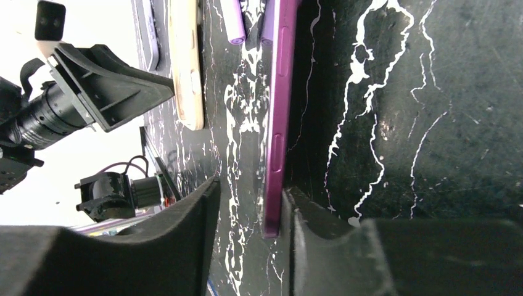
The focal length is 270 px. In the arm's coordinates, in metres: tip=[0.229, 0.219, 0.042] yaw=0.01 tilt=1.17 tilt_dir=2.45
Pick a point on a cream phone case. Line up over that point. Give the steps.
Cream phone case: at (185, 45)
Where the gripper would land: (291, 173)
Error right in the image ≈ -0.167 m
Error up in the image ≈ 0.094 m
Image right, in the arm's axes = (cos(yaw), sin(yaw)) = (cos(0.01), sin(0.01)) = (1.000, 0.010)
Image up, in the arm's axes = (-sin(yaw), cos(yaw)) = (-0.010, 1.000)
Move = error right × image right + error up × image up = -0.167 × (1.000, 0.010) + 0.094 × (-0.010, 1.000) = (-0.168, 0.092) m
Target = tip + move = (0.229, 0.219) + (-0.168, 0.092) = (0.061, 0.311) m
Length of the move = √((-0.168)² + 0.092²) = 0.192 m
Lined up to begin with (within 0.02 m)? 0.192 ≥ 0.02, so no
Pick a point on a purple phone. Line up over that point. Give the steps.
Purple phone: at (273, 208)
Where the gripper would land: (291, 173)
Error right in the image ≈ 0.022 m, after correcting for the viewing angle (in raw pixels, the point is left of the landing spot)
Error up in the image ≈ -0.007 m
Image right, in the arm's axes = (cos(yaw), sin(yaw)) = (cos(0.01), sin(0.01)) = (1.000, 0.010)
Image up, in the arm's axes = (-sin(yaw), cos(yaw)) = (-0.010, 1.000)
Move = error right × image right + error up × image up = 0.022 × (1.000, 0.010) + (-0.007) × (-0.010, 1.000) = (0.022, -0.007) m
Target = tip + move = (0.229, 0.219) + (0.022, -0.007) = (0.251, 0.212) m
Length of the move = √(0.022² + (-0.007)²) = 0.023 m
Lined up to begin with (within 0.02 m)? 0.023 ≥ 0.02, so no
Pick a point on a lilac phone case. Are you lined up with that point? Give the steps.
Lilac phone case: at (233, 24)
Where the gripper would land: (291, 173)
Error right in the image ≈ -0.055 m
Error up in the image ≈ 0.094 m
Image right, in the arm's axes = (cos(yaw), sin(yaw)) = (cos(0.01), sin(0.01)) = (1.000, 0.010)
Image up, in the arm's axes = (-sin(yaw), cos(yaw)) = (-0.010, 1.000)
Move = error right × image right + error up × image up = -0.055 × (1.000, 0.010) + 0.094 × (-0.010, 1.000) = (-0.056, 0.093) m
Target = tip + move = (0.229, 0.219) + (-0.056, 0.093) = (0.173, 0.312) m
Length of the move = √((-0.056)² + 0.093²) = 0.109 m
Lined up (within 0.02 m)? 0.109 ≥ 0.02, so no
